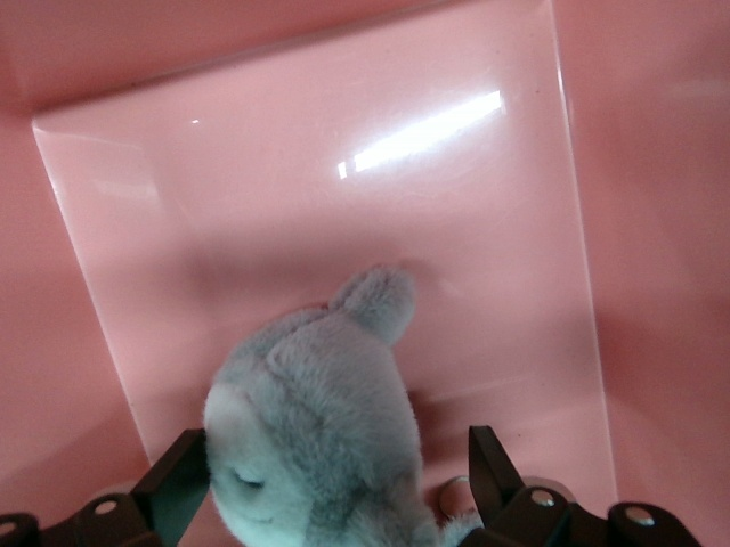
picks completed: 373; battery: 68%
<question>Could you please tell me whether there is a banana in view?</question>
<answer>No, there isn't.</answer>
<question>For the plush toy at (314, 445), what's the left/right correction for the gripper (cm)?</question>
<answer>Left by 0.5 centimeters.</answer>
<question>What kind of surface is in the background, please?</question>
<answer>It is a smooth, shiny pink surface that looks like the inside of a bin or box.</answer>
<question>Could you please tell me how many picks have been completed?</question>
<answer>373 picks</answer>
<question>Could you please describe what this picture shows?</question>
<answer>A fluffy grey plush toy with a paler face sits between two black gripper fingers inside a glossy pink container.</answer>
